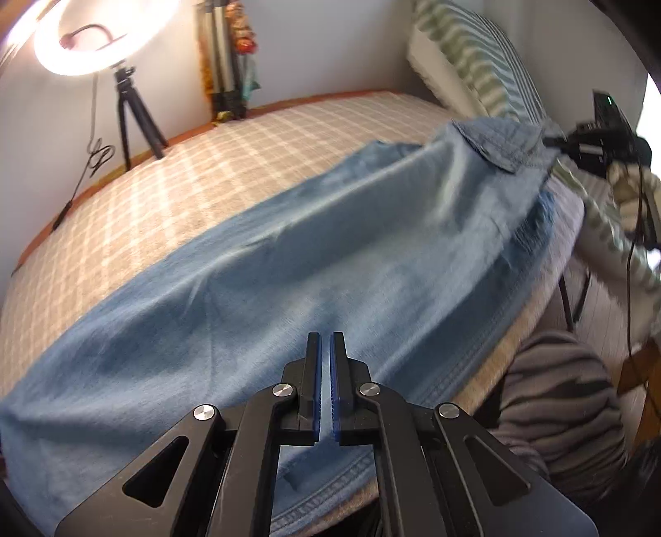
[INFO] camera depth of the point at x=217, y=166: 30 cm
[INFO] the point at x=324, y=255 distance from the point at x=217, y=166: 23 cm
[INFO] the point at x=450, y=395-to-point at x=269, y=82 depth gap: 35 cm
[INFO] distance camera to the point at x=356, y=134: 35 cm
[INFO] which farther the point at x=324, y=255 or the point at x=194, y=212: the point at x=194, y=212
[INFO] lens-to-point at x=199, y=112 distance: 41 cm
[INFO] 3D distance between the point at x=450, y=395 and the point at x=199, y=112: 62 cm
